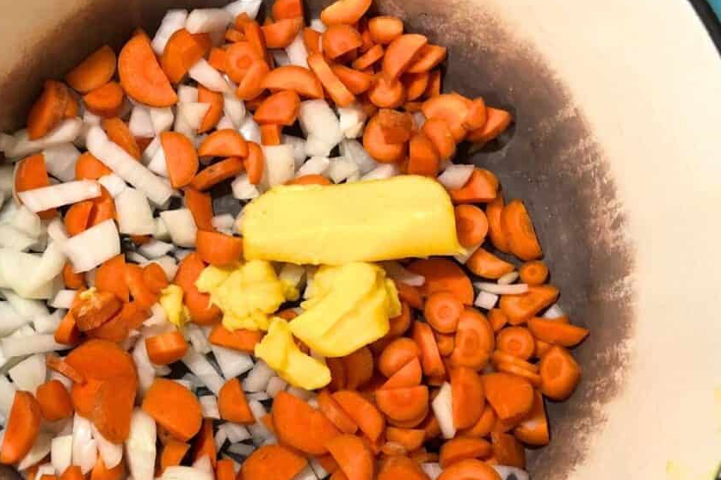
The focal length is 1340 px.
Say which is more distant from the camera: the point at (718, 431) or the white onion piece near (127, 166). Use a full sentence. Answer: Measured from the camera, the farther of the point at (718, 431) and the white onion piece near (127, 166) is the white onion piece near (127, 166).
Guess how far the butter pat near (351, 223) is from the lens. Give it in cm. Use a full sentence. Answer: The depth at the butter pat near (351, 223) is 41.6 cm.
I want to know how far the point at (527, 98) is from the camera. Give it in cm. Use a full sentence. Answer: From where the picture was taken, the point at (527, 98) is about 44.2 cm away.
